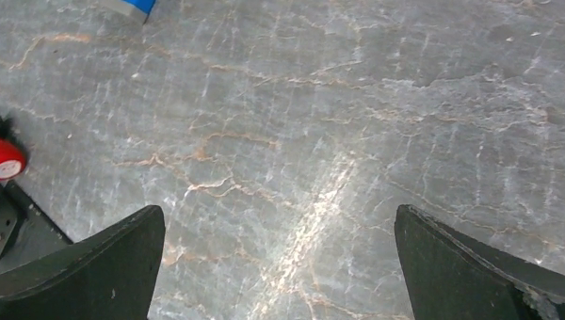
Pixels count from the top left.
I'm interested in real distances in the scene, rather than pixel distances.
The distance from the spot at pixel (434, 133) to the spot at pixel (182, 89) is 0.20 metres.
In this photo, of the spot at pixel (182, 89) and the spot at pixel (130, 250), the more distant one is the spot at pixel (182, 89).
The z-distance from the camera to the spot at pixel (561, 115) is 0.22 metres.
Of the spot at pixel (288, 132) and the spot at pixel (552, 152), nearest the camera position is the spot at pixel (552, 152).
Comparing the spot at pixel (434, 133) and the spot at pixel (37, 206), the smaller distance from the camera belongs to the spot at pixel (434, 133).
